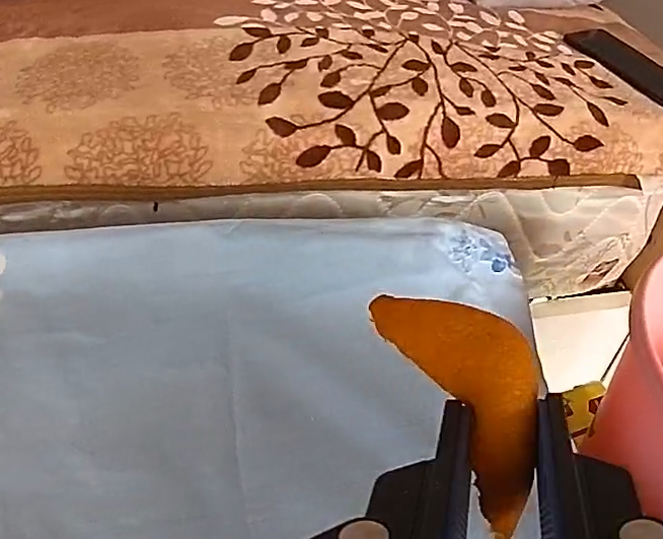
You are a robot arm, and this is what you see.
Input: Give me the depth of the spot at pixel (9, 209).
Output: 40.9 centimeters
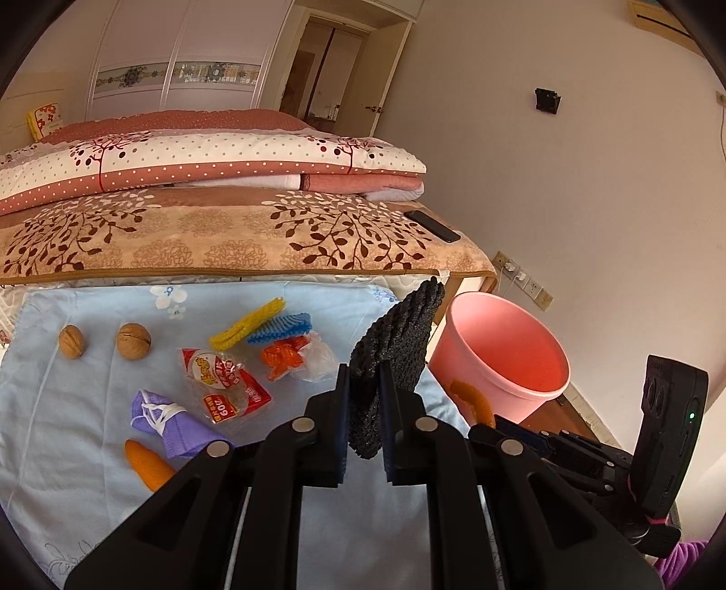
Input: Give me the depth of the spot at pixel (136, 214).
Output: 37.3 centimeters
